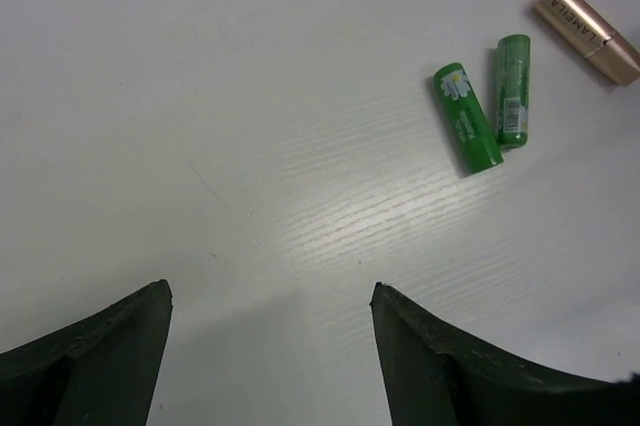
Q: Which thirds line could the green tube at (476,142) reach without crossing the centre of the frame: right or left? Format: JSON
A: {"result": "right"}
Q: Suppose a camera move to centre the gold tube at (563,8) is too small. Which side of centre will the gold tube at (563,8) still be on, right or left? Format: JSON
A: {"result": "right"}
